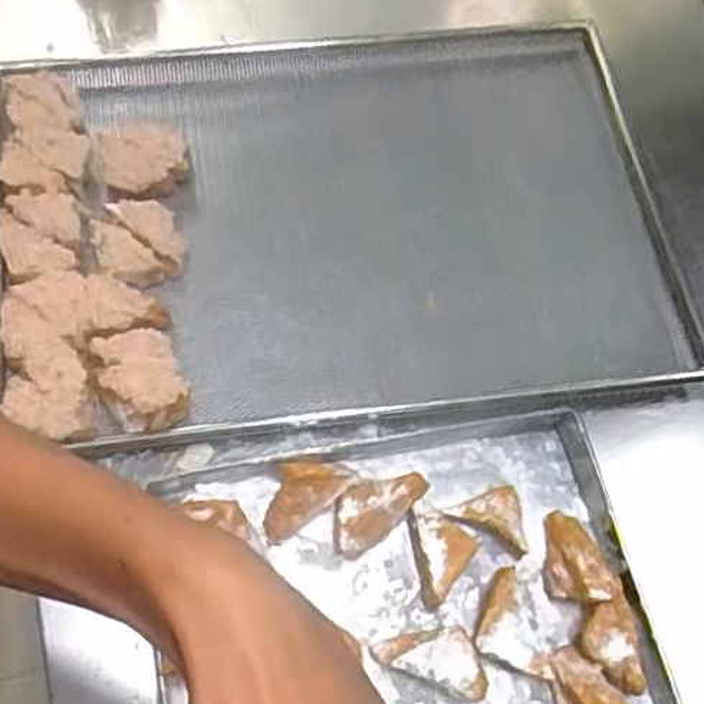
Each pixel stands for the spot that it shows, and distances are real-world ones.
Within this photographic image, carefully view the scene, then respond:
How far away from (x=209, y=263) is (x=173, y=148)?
0.111 m

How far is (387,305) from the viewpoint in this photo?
0.769 meters

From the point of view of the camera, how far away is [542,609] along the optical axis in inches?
25.83

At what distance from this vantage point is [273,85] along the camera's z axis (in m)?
0.901

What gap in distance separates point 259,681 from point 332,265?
0.607m

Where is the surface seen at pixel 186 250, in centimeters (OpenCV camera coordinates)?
(-15.5, -9.3, 75.9)

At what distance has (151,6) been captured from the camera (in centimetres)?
90.6

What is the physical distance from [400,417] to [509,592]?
0.543ft

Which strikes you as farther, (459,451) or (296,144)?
(296,144)

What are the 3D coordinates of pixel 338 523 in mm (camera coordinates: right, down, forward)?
(-12, 140, 659)

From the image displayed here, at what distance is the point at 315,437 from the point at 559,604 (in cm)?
23.7

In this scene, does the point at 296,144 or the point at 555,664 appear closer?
the point at 555,664

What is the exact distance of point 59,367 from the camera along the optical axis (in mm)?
668

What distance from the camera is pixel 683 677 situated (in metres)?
0.648

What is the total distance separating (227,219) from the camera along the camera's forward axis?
31.76 inches

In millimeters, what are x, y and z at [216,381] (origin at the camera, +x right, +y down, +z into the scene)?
(-117, 26, 693)

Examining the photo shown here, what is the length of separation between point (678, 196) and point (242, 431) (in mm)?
552

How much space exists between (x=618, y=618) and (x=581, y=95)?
55.9 cm

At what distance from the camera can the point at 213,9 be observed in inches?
35.50

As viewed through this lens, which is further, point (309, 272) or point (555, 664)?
point (309, 272)

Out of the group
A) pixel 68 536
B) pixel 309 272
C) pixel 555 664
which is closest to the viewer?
pixel 68 536

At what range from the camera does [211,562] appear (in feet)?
0.763

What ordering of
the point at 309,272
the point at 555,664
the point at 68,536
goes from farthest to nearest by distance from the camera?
the point at 309,272
the point at 555,664
the point at 68,536
